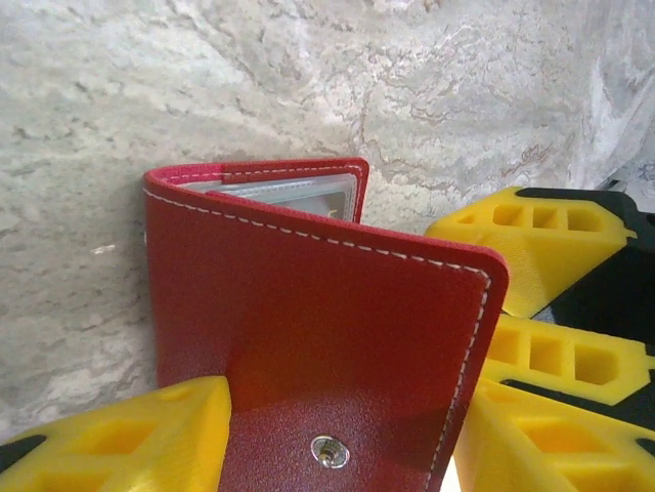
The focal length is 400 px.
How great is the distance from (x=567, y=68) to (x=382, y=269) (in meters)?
0.26

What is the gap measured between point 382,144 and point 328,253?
0.301 ft

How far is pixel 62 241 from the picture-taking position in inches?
3.41

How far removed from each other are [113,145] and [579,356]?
12.8 cm

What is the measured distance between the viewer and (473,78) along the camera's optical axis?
0.18 metres

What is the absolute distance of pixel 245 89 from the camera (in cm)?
10.4

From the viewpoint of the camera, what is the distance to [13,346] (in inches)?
3.44

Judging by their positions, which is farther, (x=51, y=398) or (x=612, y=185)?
(x=612, y=185)

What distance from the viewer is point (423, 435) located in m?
0.08

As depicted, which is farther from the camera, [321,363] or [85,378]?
[85,378]

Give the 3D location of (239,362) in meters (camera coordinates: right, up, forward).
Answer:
(-0.021, -0.026, 0.090)

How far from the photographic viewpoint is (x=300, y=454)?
0.10 metres

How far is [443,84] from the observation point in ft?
0.55

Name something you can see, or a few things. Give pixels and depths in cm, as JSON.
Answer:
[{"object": "red card holder", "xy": [308, 309], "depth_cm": 7.7}]

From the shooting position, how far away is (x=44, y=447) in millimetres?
61

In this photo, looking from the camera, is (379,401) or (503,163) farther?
(503,163)

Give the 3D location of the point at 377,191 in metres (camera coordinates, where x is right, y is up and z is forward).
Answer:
(0.018, 0.022, 0.161)
